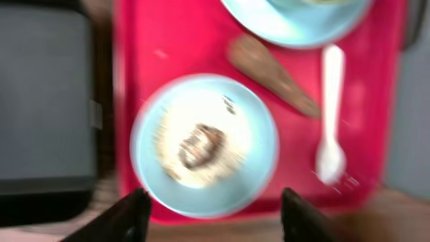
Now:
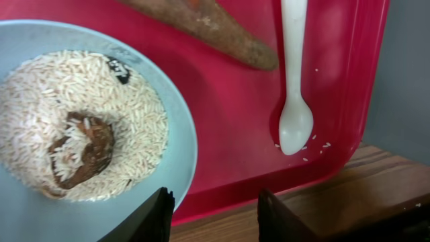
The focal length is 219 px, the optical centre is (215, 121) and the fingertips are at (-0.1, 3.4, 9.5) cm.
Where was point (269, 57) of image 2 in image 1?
[315, 108]
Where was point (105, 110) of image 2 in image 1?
[219, 128]
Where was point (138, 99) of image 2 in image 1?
[238, 125]
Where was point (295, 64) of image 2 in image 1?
[331, 116]
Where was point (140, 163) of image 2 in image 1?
[230, 166]
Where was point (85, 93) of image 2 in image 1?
[211, 116]
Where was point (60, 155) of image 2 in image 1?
[191, 149]
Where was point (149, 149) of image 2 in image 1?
[237, 158]
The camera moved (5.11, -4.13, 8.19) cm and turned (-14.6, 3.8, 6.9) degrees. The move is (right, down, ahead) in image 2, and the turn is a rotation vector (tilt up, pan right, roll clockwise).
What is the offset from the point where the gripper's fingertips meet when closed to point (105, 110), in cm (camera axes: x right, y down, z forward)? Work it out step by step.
In image 1: (219, 128)
Lens distortion: small
With the camera's turn undone = (219, 128) rotated by (14.6, -3.8, -6.9) degrees = (202, 72)
Shift in x = 202 - 105 = 97 px
Pixels from centre = 202 - 215 = -13 px
Depth = (focal length * move right - pixels from centre * move ahead) / shift = (219 * 5.11 - (-13) * 8.19) / 97 = (1119.09 - (-106.47)) / 97 = 1225.56 / 97 = 12.6 cm
Right of the camera = (x - centre x) * depth / focal length = (105 - 215) * 12.6 / 219 = -6.3 cm
Down from the camera = (y - centre y) * depth / focal length = (110 - 121) * 12.6 / 219 = -0.6 cm
Offset = (right, down, depth) - fingertips = (-6.3, -0.6, 12.6) - (-0.1, 3.4, 9.5) = (-6.2, -4.0, 3.1) cm
Is that point where the fingertips would close? no
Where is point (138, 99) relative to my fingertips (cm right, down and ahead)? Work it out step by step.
In image 1: (238, 125)
Lens distortion: small
With the camera's turn undone = (238, 125) rotated by (14.6, -3.8, -6.9) degrees = (221, 66)
Shift in x = 221 - 138 = 83 px
Pixels from centre = 221 - 215 = 6 px
Depth = (focal length * move right - pixels from centre * move ahead) / shift = (219 * 5.11 - 6 * 8.19) / 83 = (1119.09 - 49.14) / 83 = 1069.95 / 83 = 12.9 cm
Right of the camera = (x - centre x) * depth / focal length = (138 - 215) * 12.9 / 219 = -4.5 cm
Down from the camera = (y - centre y) * depth / focal length = (99 - 121) * 12.9 / 219 = -1.3 cm
Offset = (right, down, depth) - fingertips = (-4.5, -1.3, 12.9) - (-0.1, 3.4, 9.5) = (-4.4, -4.7, 3.4) cm
Is that point where the fingertips would close? no
